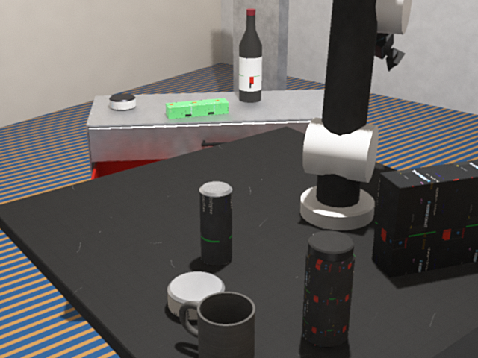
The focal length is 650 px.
Question: depth of the jar @ [328, 288]
No need to be exact. Answer in a sentence.
Answer: Relative to the camera, the jar @ [328, 288] sits at a depth of 84 cm.

Question: Quick one: depth of the can @ [192, 291]? No need to be exact. Tell me briefly.
Answer: From the lens, the can @ [192, 291] is about 95 cm away.

Question: Please report the distance between the lens and the surface at [374, 180]. No need to be exact. Answer in a sentence.
Answer: In this image, the depth of the surface at [374, 180] is roughly 140 cm.

Question: Estimate the depth separation of the surface at [70, 24] relative to the mug @ [222, 335]. No need to be exact. Answer in a sentence.
Answer: The camera's distance to the surface at [70, 24] is greater than its distance to the mug @ [222, 335] by 305 cm.

Question: Looking at this photo, what's the depth of the surface at [402, 195]? No need to be exact. Answer in a sentence.
Answer: Relative to the camera, the surface at [402, 195] sits at a depth of 99 cm.

Question: Please report the distance between the lens and the surface at [354, 288]. No need to be exact. Answer in a sentence.
Answer: The surface at [354, 288] appears at a camera distance of 102 cm.

Question: Find which of the surface at [13, 313] and the surface at [346, 335] lies farther from the camera. Answer in a sentence.
Answer: When the surface at [13, 313] and the surface at [346, 335] are compared by camera distance, the farther is the surface at [13, 313].

Question: How far is the mug @ [222, 335] away from the can @ [192, 291]? No need to be exact. Answer in a sentence.
Answer: distance from the mug @ [222, 335] to the can @ [192, 291] is roughly 15 cm

